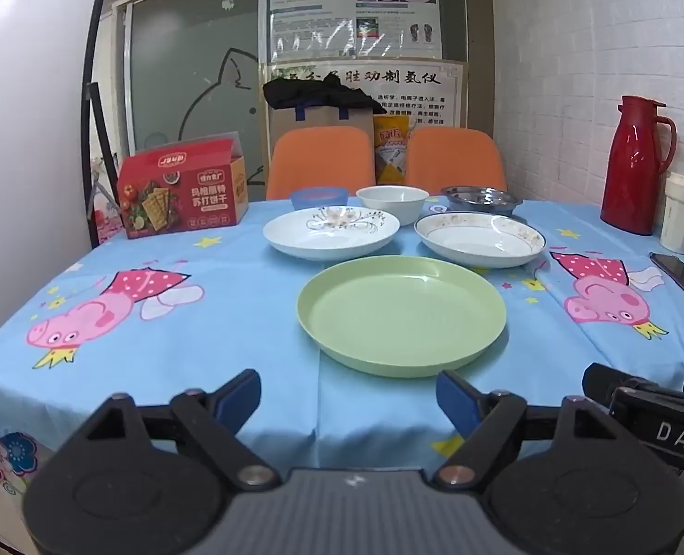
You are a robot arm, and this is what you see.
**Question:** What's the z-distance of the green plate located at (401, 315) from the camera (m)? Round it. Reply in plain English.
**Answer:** The camera sees the green plate located at (401, 315) at a depth of 0.29 m.

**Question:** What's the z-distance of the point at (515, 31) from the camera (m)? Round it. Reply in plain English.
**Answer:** The camera sees the point at (515, 31) at a depth of 0.98 m.

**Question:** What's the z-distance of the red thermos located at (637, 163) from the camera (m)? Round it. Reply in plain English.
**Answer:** The camera sees the red thermos located at (637, 163) at a depth of 0.46 m.

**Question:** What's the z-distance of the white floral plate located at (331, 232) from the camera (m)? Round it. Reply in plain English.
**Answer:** The camera sees the white floral plate located at (331, 232) at a depth of 0.49 m.

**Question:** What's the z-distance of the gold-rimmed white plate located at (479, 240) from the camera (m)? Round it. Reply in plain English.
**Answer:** The camera sees the gold-rimmed white plate located at (479, 240) at a depth of 0.44 m.

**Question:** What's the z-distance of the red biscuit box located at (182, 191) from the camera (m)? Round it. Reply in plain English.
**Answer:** The camera sees the red biscuit box located at (182, 191) at a depth of 0.53 m.

